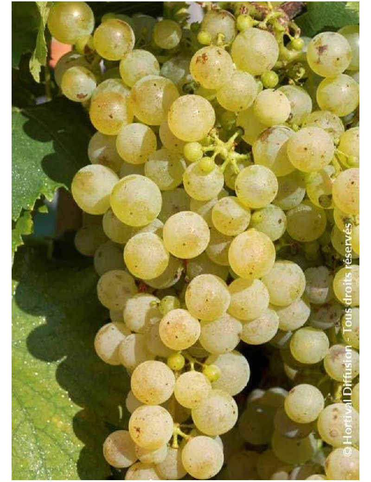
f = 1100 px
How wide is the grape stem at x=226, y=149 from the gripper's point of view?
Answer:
about 1.4 cm
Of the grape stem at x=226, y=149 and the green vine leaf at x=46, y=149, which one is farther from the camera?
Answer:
the green vine leaf
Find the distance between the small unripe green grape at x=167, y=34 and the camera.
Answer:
about 35.0 cm
